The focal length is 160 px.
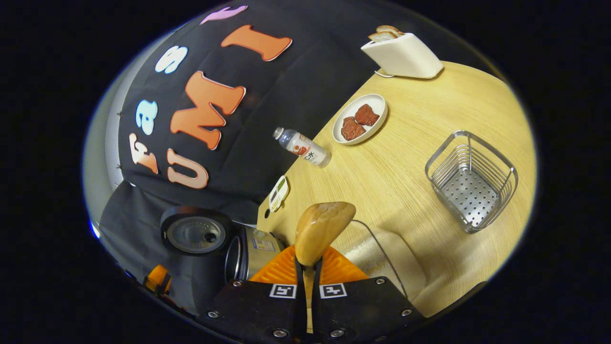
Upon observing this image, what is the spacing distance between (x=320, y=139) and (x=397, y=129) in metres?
0.37

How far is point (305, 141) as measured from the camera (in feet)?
1.39

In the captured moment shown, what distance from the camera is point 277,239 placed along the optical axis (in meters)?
0.41

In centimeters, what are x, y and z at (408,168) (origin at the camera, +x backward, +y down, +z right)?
(-23.3, -1.4, 18.6)

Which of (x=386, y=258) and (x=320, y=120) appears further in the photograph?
(x=320, y=120)

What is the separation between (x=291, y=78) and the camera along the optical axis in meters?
0.51

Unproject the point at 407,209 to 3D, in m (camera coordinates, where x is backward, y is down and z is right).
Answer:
(-0.202, 0.062, 0.164)

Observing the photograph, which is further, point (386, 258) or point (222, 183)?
point (222, 183)

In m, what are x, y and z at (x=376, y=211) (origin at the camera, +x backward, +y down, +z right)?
(-0.252, 0.076, 0.129)

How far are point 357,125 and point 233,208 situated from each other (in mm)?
1066

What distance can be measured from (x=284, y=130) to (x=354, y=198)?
0.907ft

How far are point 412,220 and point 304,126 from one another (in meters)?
0.61

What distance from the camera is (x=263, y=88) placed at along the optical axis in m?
0.52

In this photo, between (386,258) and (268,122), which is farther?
(268,122)

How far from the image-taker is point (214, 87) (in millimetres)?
464

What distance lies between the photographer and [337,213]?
92 mm

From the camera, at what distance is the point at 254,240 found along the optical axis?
341 millimetres

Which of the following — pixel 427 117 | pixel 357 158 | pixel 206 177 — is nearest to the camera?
pixel 427 117

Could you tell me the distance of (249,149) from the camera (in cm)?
70.9

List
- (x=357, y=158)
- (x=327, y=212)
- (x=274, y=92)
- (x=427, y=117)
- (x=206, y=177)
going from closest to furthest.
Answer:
1. (x=327, y=212)
2. (x=427, y=117)
3. (x=357, y=158)
4. (x=274, y=92)
5. (x=206, y=177)

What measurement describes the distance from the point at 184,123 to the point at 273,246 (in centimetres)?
73.3

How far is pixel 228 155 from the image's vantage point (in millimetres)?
708

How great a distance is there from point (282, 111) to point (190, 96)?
459mm
